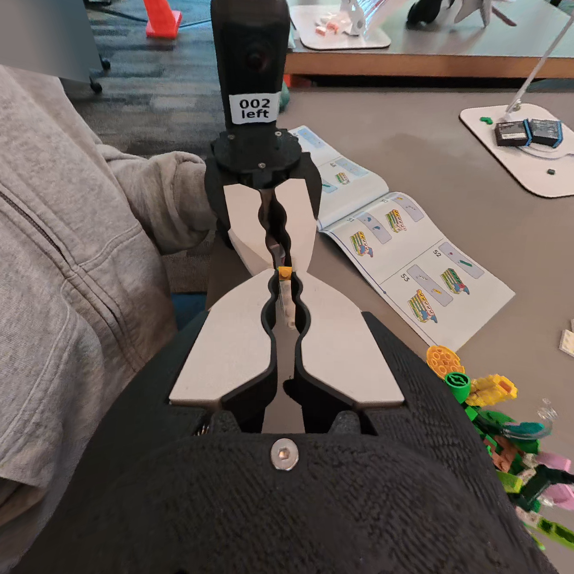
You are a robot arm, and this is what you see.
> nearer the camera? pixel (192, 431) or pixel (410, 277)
That's pixel (192, 431).
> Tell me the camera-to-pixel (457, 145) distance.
I'd say 394 millimeters.
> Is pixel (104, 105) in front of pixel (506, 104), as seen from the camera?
Nope.
